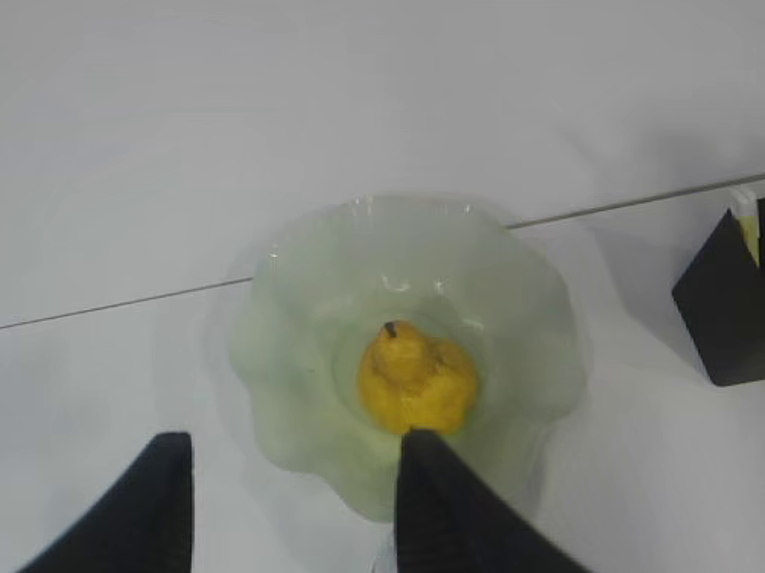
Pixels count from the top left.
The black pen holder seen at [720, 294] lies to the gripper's right.
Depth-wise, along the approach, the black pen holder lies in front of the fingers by 32.1cm.
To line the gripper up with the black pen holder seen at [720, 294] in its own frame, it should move 26.0cm to the right and 9.3cm down.
